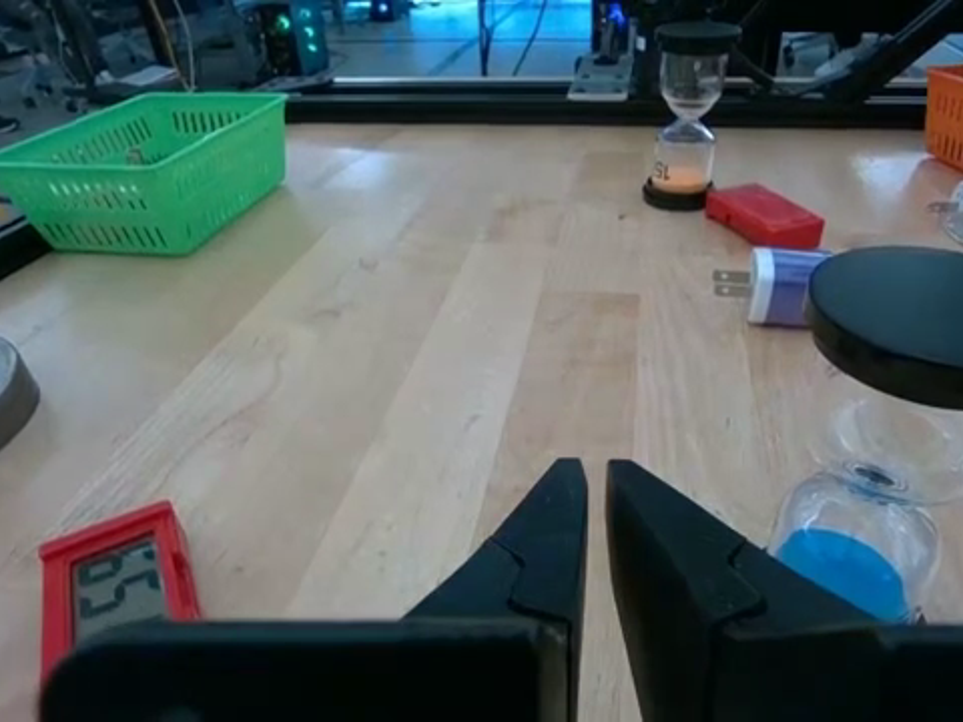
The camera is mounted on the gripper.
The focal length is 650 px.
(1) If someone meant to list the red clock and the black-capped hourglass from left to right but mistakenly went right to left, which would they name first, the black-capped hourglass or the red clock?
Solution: the black-capped hourglass
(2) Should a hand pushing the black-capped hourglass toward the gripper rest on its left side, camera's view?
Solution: no
